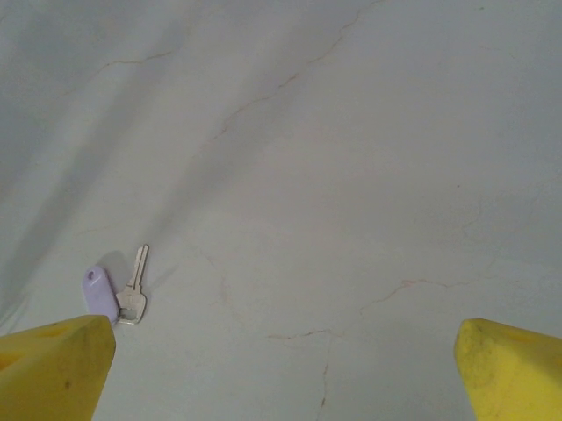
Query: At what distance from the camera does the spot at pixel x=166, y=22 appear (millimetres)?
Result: 324
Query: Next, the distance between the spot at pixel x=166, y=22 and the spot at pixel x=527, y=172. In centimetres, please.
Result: 32.0
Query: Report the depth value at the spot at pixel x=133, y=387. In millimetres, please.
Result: 209
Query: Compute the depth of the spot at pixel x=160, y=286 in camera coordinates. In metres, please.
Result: 0.228
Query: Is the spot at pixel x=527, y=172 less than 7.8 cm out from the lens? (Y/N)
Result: N
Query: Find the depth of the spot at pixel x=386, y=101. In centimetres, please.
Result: 22.8
